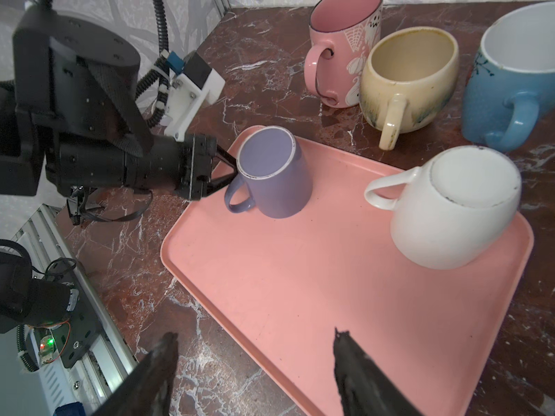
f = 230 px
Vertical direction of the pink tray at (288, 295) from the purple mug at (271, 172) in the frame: down
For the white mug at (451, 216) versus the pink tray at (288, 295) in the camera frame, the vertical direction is up.
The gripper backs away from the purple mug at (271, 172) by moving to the left.
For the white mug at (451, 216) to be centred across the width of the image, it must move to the left.
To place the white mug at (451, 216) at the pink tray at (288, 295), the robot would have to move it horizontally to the left in the image.
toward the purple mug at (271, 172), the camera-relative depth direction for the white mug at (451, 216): farther
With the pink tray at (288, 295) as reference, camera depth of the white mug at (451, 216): closer.
